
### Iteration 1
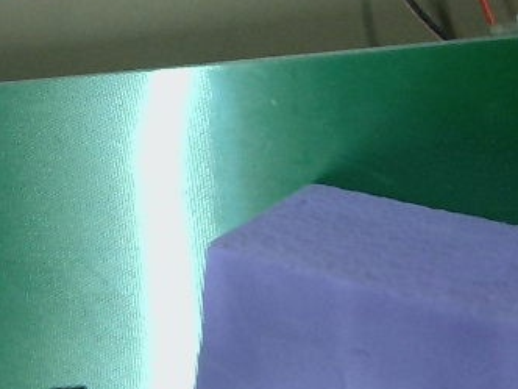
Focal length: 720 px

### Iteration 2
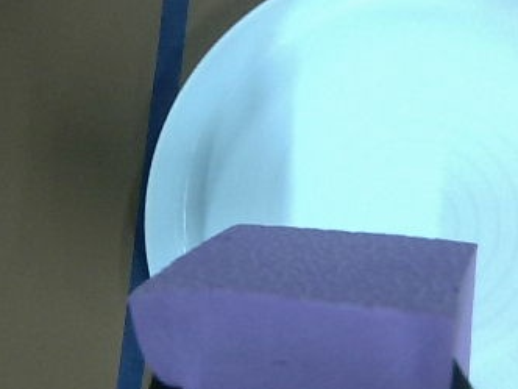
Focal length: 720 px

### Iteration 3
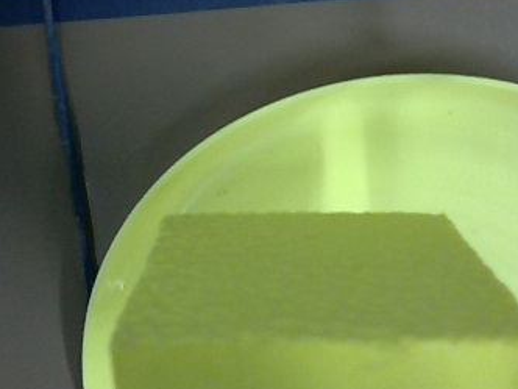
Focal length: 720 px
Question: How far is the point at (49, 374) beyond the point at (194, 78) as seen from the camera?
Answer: 42 mm

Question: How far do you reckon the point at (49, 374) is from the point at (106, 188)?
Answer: 73 mm

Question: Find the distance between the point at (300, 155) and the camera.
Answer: 211 mm

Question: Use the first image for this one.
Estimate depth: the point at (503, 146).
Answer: 167 mm

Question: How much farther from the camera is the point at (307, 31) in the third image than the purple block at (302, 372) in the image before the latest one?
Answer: 59 mm

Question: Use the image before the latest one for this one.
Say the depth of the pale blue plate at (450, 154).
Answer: 258 mm

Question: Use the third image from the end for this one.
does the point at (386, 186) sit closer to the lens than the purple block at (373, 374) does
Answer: No

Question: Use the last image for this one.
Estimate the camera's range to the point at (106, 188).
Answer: 225 mm

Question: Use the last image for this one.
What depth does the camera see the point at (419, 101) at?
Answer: 200 mm

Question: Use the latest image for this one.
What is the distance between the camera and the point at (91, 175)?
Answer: 224 mm

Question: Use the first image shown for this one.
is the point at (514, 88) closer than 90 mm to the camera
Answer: No

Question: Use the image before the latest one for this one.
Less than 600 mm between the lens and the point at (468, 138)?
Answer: Yes

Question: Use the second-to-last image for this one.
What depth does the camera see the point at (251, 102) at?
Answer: 262 mm

